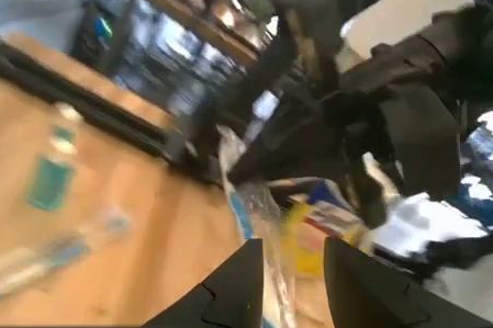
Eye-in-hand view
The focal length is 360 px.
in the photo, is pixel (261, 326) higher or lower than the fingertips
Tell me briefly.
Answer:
In the photo, pixel (261, 326) appears lower than the fingertips.
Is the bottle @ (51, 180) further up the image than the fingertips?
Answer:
Yes.
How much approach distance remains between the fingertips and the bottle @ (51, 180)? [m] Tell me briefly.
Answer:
0.280 meters ahead.
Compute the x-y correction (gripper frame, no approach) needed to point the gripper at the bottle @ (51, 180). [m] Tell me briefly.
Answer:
Go 0.253 meters to the left and 0.076 meters down.
